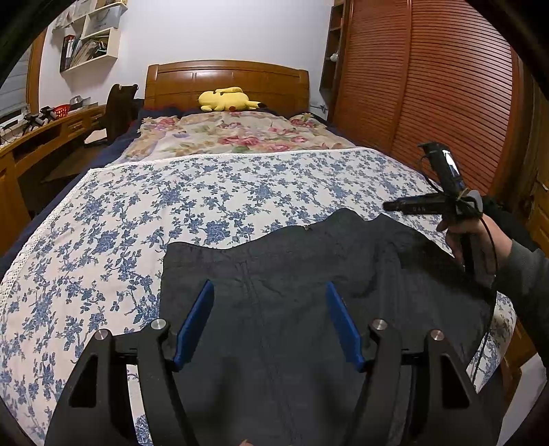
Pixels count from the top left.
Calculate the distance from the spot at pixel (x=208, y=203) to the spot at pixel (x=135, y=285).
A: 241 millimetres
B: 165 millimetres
A
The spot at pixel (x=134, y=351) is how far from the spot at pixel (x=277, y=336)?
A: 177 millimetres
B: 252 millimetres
A
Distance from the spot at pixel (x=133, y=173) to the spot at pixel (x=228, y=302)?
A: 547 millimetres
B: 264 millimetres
A
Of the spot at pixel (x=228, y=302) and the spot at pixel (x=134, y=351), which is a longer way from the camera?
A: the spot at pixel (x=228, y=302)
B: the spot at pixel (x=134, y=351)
A
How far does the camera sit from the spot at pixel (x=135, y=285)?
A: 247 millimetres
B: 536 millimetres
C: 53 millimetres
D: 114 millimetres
A
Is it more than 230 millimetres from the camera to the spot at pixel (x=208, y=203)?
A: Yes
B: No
A
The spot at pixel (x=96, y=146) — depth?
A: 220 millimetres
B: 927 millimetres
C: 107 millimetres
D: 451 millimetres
B
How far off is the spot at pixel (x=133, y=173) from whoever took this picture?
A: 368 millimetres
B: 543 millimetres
B
